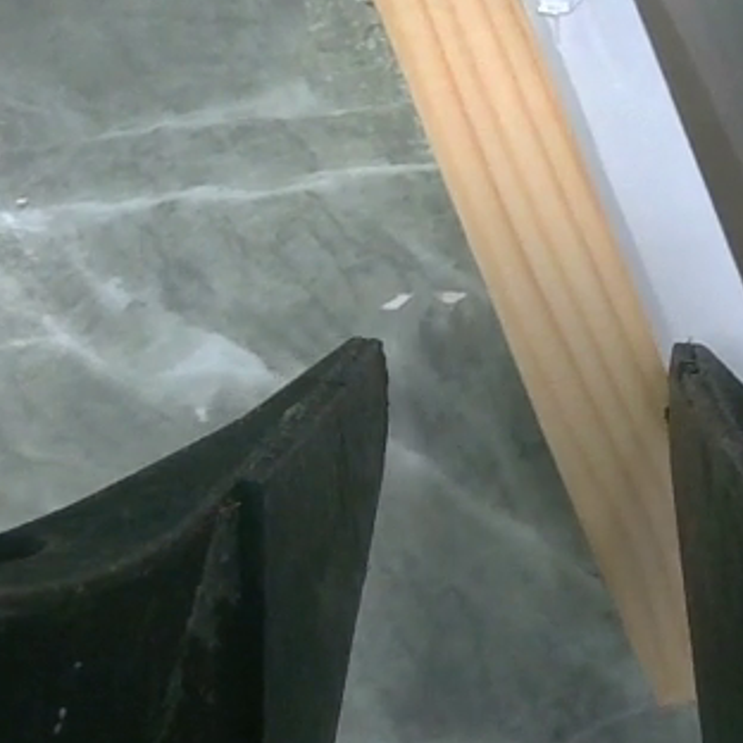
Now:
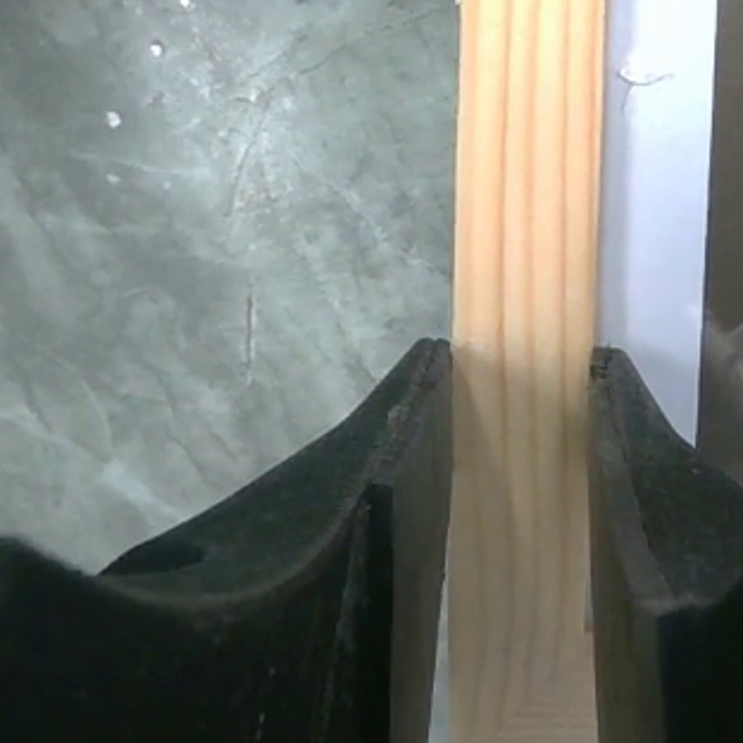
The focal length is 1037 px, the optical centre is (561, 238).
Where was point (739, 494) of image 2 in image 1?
on the gripper
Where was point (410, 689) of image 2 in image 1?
on the gripper
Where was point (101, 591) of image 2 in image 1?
on the gripper
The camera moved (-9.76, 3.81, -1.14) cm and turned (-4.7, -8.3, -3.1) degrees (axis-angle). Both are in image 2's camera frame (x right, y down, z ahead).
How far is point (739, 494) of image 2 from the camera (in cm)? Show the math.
In image 1: it moves with the camera, so can't triangulate
Depth ≈ 8.9 cm
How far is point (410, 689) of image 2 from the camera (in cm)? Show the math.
In image 1: it moves with the camera, so can't triangulate
Depth ≈ 11.0 cm
